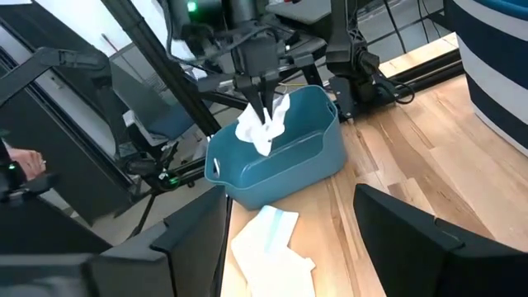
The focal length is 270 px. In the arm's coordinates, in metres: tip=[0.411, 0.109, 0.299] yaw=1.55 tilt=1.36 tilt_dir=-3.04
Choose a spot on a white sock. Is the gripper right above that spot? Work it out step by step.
White sock: at (263, 128)
Spot straight below the gripper: below the image
Error right in the image: about -0.082 m
Error up in the image: about 0.288 m
Image right, in the arm's axes = (cos(yaw), sin(yaw)) = (cos(1.55), sin(1.55)) = (0.021, 1.000)
Image up, in the arm's axes = (-sin(yaw), cos(yaw)) = (-1.000, 0.021)
Move = error right * image right + error up * image up = -0.082 * (0.021, 1.000) + 0.288 * (-1.000, 0.021) = (-0.290, -0.076) m
New position = tip + move = (0.411, 0.109) + (-0.290, -0.076) = (0.121, 0.033) m
Length of the move = sqrt((-0.290)^2 + (-0.076)^2) = 0.300 m
Lined up (within 0.02 m)? 0.300 >= 0.02, so no
